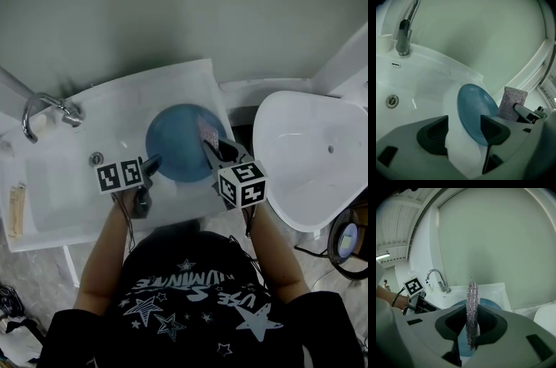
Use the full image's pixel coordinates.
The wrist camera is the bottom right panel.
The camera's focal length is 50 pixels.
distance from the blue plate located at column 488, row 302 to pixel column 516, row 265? Approx. 402 mm.
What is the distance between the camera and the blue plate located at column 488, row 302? Approx. 229 mm.
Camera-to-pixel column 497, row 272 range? Approx. 430 mm.
